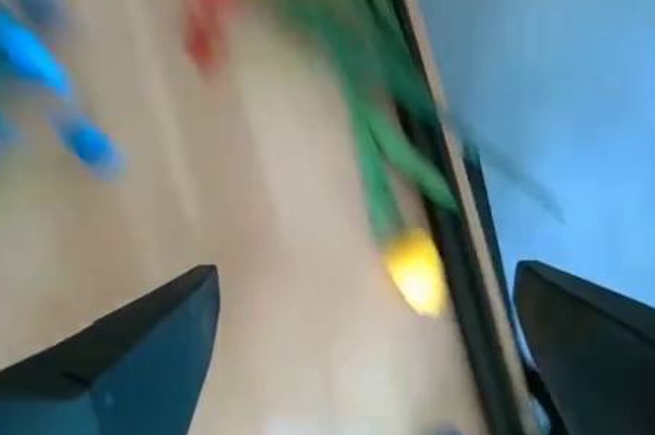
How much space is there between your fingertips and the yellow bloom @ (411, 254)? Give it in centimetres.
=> 22.1 centimeters.
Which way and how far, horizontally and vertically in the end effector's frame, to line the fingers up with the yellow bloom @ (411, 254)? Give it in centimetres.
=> 5.5 centimeters right, 8.8 centimeters down.
